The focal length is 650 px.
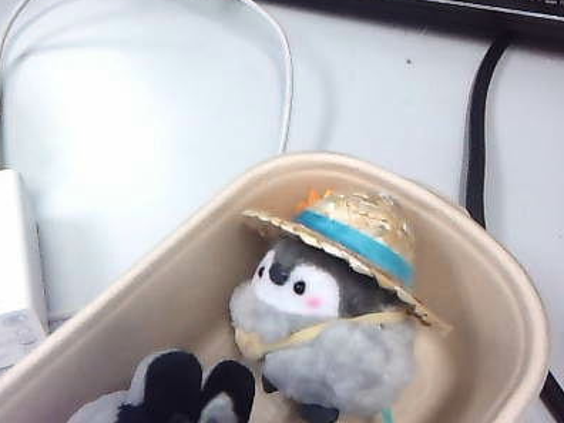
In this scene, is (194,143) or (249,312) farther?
(194,143)

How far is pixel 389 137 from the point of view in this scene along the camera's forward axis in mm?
301

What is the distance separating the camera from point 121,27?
34.6 cm

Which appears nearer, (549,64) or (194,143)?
(194,143)

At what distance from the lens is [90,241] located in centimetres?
26.8

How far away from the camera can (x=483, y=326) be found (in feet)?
0.696

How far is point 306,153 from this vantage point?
232mm

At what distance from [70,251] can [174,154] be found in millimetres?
64

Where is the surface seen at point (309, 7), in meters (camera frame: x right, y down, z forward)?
(0.016, -0.113, 0.355)

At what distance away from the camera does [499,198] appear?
281 mm

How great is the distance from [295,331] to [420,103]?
0.161 metres

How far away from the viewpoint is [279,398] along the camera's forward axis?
0.229m

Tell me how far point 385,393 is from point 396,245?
0.043 metres

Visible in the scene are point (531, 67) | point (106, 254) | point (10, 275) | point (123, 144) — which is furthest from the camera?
point (531, 67)

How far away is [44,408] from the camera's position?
0.196m

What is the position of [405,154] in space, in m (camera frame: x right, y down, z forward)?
(0.056, -0.026, 0.295)

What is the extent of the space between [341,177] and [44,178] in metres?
0.139

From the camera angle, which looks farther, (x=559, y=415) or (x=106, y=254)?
(x=106, y=254)

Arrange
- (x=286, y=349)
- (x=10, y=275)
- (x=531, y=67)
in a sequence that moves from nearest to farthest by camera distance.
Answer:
(x=286, y=349) → (x=10, y=275) → (x=531, y=67)

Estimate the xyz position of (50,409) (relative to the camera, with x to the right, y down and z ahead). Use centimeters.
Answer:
(-7.0, 6.0, 19.8)

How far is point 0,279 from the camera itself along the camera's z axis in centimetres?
21.7

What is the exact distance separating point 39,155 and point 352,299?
0.578ft

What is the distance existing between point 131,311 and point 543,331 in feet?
0.405
